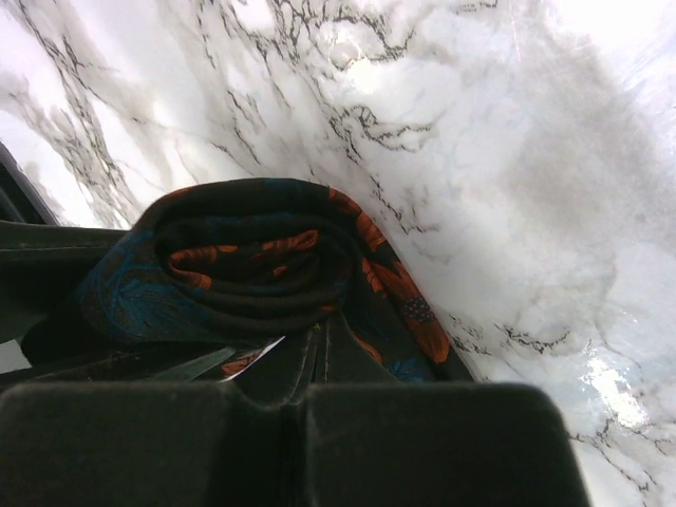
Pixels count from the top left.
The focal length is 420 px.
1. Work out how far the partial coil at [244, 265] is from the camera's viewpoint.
0.119 meters.
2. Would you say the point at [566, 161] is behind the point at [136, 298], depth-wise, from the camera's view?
Yes.
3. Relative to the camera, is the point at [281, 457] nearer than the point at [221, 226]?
Yes.
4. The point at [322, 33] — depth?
0.133 meters.
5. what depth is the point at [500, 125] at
0.117 meters.
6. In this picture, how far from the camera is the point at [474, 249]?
0.133 meters.
